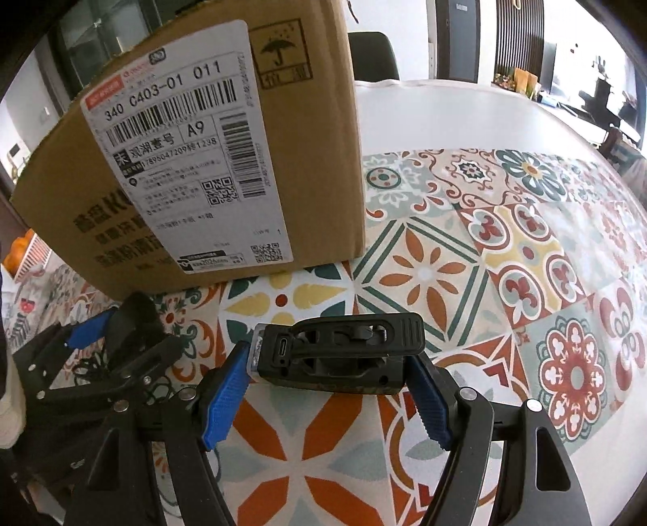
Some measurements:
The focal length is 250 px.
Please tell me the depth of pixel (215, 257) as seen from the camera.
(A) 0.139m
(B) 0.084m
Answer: (A) 0.139m
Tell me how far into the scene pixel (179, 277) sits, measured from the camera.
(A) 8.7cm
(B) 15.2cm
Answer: (B) 15.2cm
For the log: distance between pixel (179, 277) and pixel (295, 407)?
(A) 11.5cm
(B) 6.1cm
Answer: (A) 11.5cm
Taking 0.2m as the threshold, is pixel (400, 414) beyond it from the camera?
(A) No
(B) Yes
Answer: (A) No
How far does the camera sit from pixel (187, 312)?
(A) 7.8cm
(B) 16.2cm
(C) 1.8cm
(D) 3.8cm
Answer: (B) 16.2cm
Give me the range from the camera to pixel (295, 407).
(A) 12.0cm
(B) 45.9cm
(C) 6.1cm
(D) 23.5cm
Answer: (A) 12.0cm
